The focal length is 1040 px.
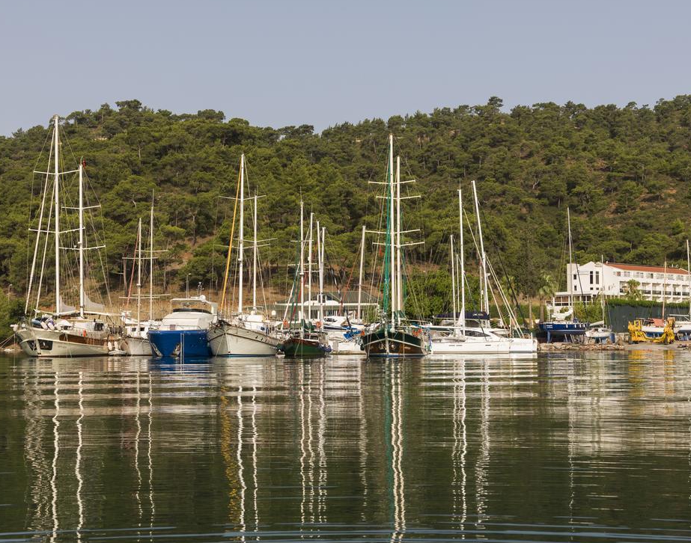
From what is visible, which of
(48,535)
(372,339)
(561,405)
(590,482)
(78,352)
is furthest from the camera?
(78,352)

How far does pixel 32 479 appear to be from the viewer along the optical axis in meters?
15.2

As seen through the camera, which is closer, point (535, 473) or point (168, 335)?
point (535, 473)

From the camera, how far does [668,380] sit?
3753 cm

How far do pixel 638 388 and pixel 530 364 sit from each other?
20713mm

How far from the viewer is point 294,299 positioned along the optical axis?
68.1m

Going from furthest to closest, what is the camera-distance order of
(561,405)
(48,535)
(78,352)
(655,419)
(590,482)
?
(78,352) → (561,405) → (655,419) → (590,482) → (48,535)

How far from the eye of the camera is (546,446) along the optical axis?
18152 millimetres

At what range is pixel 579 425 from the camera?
70.7ft

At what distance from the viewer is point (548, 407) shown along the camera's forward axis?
2613cm

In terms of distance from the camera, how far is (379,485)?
14.4m

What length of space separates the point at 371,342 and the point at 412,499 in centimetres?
4693

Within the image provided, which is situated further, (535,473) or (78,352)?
(78,352)

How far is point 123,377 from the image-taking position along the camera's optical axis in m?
42.7

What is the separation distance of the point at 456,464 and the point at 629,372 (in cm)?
2920

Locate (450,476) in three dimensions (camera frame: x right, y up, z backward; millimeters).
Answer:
(1527, -2983, -15131)

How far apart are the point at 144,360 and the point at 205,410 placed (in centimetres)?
3906

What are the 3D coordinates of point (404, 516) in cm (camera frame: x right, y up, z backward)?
(70, -290, -1229)

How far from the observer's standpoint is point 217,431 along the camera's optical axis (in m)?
20.9

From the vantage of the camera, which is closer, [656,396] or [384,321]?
[656,396]

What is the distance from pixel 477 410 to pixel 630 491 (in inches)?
465

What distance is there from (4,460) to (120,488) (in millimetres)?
3867

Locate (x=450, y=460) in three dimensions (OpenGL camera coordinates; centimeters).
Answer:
(168, -303, -1665)
